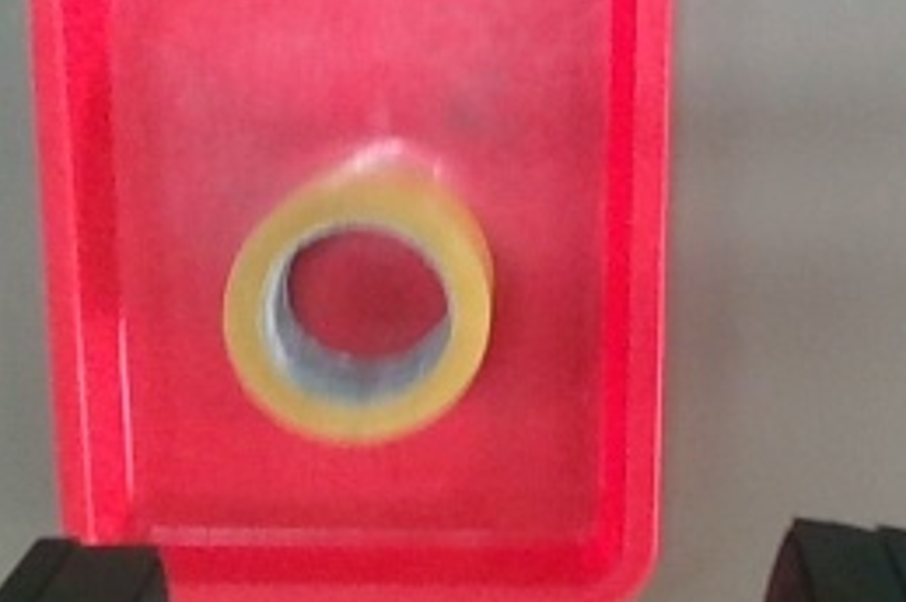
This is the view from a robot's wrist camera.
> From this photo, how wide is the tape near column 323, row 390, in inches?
4.4in.
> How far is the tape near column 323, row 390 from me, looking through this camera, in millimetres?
584mm.
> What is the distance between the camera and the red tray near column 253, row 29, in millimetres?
590mm.
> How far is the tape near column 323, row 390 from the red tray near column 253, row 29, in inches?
6.3in.
